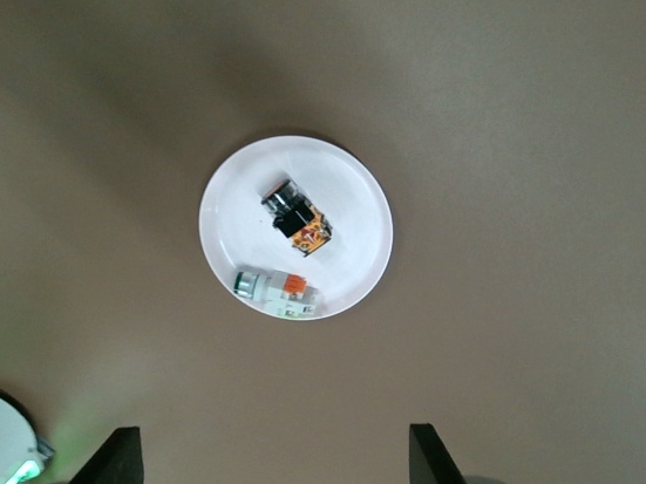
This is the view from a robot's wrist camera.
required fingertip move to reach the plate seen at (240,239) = 5.0 centimeters left / 5.4 centimeters up / 29.7 centimeters forward
